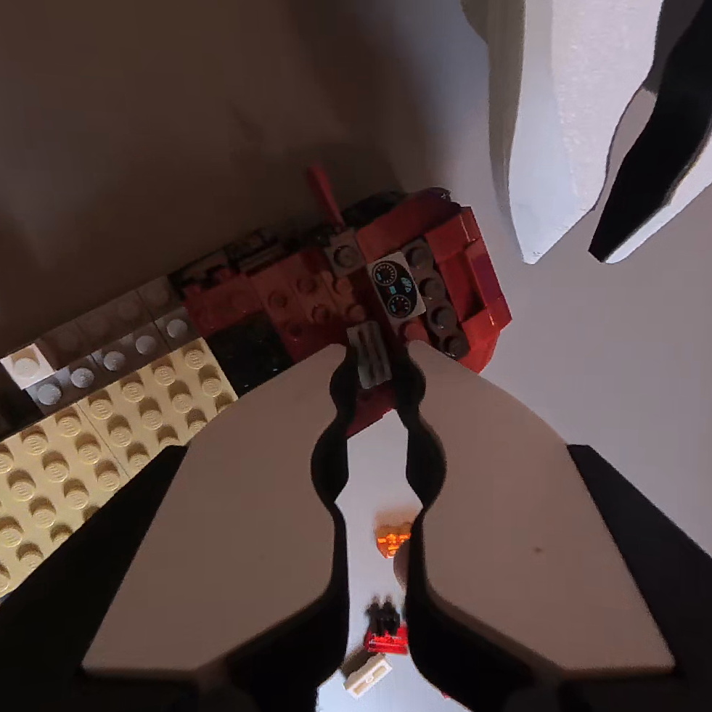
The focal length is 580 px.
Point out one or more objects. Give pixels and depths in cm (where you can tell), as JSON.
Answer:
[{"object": "red cab", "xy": [445, 287], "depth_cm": 14.5}, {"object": "grey grille tile", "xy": [369, 363]}]

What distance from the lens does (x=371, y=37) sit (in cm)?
16.7

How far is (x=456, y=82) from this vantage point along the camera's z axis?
0.580 feet

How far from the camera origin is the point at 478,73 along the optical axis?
0.179 metres

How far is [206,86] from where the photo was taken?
0.156 metres

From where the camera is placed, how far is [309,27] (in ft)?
0.529

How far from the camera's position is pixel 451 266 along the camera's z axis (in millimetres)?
146

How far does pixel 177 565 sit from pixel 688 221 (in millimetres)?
215

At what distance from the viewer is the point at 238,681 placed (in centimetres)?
6.3

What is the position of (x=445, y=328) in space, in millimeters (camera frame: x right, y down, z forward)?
(22, -6, 144)

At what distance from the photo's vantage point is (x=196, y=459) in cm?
9.3

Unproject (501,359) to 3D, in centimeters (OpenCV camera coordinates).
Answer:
(5.0, 0.2, 19.7)
